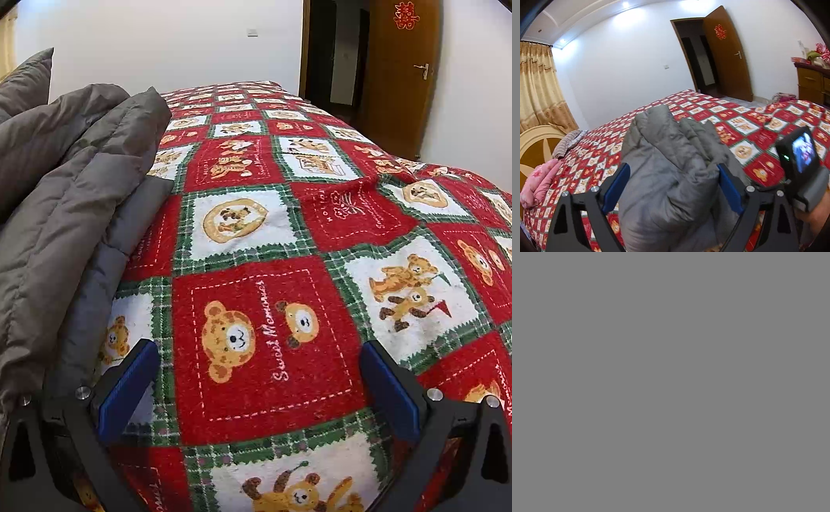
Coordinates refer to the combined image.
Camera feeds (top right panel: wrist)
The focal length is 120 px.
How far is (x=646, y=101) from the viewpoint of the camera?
7.377 ft

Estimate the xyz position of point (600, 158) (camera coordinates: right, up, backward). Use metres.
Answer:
(-0.402, -0.149, -0.572)

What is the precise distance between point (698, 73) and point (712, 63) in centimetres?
65.3

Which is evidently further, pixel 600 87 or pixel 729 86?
pixel 729 86

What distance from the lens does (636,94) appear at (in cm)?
215.6

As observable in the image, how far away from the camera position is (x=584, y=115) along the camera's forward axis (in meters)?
2.036

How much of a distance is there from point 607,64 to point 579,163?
206.4cm

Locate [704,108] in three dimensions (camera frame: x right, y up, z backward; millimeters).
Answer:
(192, 139, -664)

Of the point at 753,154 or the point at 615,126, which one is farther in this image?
the point at 615,126

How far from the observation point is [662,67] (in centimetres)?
206.5

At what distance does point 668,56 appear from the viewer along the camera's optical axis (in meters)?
1.996

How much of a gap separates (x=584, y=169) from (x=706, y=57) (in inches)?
175.26

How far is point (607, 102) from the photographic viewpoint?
2084 mm

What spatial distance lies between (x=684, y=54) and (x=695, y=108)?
1958mm

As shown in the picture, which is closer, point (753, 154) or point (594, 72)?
point (753, 154)

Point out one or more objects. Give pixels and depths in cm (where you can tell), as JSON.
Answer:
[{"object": "brown door", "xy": [729, 56], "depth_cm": 181.9}, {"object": "grey padded coat", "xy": [667, 170]}, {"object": "striped pillow", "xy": [568, 141]}, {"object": "wooden dresser", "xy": [815, 83]}, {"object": "pink folded garment", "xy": [539, 180]}]

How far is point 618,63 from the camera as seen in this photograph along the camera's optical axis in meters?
1.850

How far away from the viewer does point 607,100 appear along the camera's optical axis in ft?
6.799
